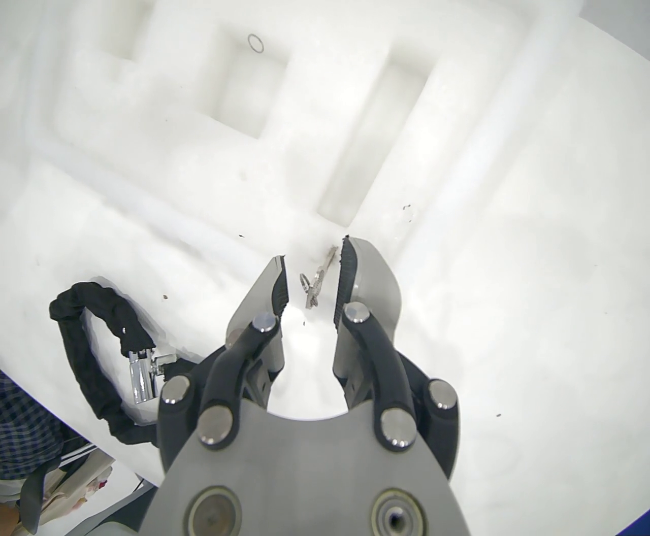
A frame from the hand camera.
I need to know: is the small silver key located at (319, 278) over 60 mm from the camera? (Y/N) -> Y.
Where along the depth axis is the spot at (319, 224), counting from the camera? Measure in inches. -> 5.8 in.
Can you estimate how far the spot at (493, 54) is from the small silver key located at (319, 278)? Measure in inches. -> 5.8 in.
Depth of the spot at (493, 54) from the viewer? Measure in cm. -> 10.8 cm.
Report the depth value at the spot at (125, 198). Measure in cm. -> 16.5 cm.
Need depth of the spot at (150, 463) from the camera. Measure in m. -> 0.292 m.
